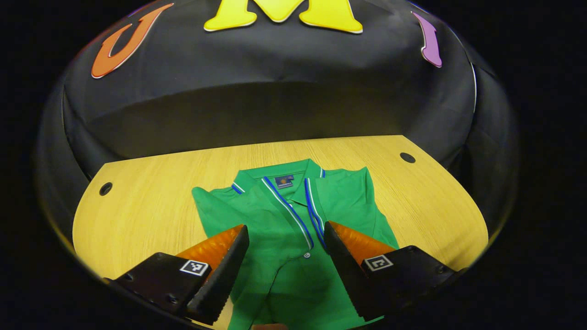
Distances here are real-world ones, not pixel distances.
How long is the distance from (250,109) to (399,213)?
362 millimetres

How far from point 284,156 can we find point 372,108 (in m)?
0.28

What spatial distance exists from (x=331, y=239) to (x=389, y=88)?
0.43 m

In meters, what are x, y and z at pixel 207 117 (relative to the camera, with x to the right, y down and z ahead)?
(-0.178, -0.118, 0.256)

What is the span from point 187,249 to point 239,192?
149mm

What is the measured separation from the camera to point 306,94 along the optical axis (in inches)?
10.68

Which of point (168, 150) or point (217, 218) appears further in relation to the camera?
point (168, 150)

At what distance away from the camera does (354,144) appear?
1.187 feet

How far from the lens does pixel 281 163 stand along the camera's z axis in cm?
27.5

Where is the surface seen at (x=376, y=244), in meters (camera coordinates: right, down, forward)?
(0.066, 0.069, 0.087)

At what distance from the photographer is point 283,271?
123 mm

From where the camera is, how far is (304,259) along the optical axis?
0.444ft

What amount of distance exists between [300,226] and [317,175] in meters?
0.11

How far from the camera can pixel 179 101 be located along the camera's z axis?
0.21 m

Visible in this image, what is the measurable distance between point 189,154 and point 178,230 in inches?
8.44

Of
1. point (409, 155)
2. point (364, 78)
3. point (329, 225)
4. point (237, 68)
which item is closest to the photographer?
point (329, 225)

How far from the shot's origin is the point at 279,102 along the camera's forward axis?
0.28 metres

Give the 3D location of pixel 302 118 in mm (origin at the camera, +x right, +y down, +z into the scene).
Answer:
(23, -124, 313)

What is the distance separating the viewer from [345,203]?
0.20 meters

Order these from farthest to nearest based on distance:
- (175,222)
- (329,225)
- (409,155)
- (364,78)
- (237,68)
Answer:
(409,155) > (364,78) > (237,68) > (175,222) > (329,225)

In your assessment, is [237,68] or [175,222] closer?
[175,222]

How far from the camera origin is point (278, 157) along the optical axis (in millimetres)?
301

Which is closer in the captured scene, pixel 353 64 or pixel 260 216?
pixel 260 216
